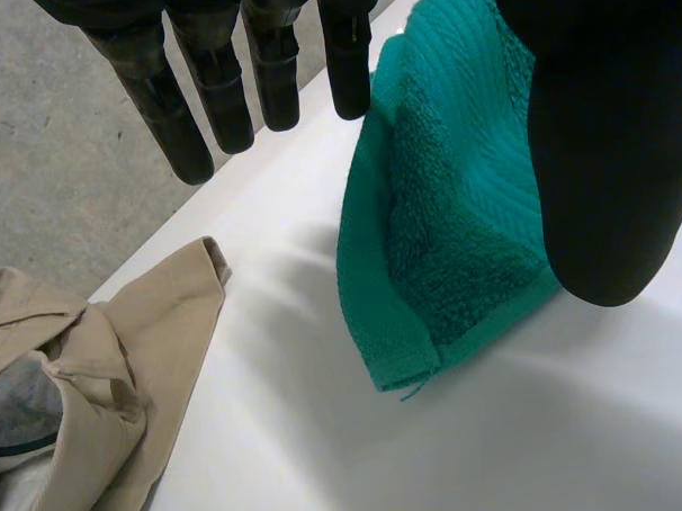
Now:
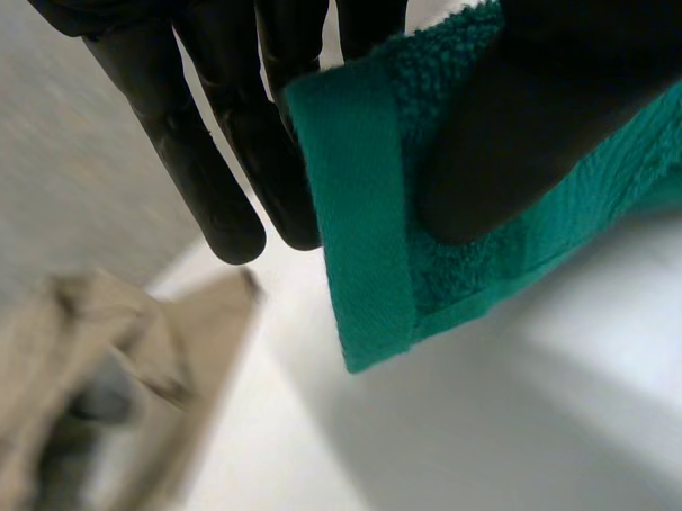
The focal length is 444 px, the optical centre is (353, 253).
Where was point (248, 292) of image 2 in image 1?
[210, 269]
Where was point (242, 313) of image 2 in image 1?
[204, 297]
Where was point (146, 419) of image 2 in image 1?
[72, 431]
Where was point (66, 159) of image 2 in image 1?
out of view
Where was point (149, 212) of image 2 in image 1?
[79, 211]
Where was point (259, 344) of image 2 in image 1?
[230, 330]
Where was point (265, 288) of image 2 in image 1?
[230, 268]
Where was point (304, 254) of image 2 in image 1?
[278, 224]
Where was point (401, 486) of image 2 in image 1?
[490, 477]
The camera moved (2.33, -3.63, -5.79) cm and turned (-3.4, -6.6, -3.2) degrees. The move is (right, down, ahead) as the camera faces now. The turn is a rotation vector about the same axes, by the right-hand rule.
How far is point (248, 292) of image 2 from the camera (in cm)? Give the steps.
Same point in image 1: (210, 269)
Lens distortion: small
With the camera's turn undone = (210, 269) rotated by (3.4, 6.6, 3.2) degrees = (265, 236)
Shift in y = 236 - 292 = -56 px
Pixels from centre = 236 - 253 = -17 px
Depth = (focal length * move down - pixels from centre * move ahead) / shift = (444 * (-3.63) - (-17) * (-5.79)) / (-56) = (-1611.72 - 98.43) / (-56) = -1710.15 / (-56) = 30.5 cm
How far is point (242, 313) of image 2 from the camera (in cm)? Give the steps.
Same point in image 1: (204, 297)
Lens distortion: small
With the camera's turn undone = (204, 297) rotated by (3.4, 6.6, 3.2) degrees = (258, 263)
Shift in y = 263 - 313 = -50 px
Pixels from centre = 263 - 253 = 10 px
Depth = (focal length * move down - pixels from centre * move ahead) / shift = (444 * (-3.63) - 10 * (-5.79)) / (-50) = (-1611.72 - (-57.9)) / (-50) = -1553.82 / (-50) = 31.1 cm
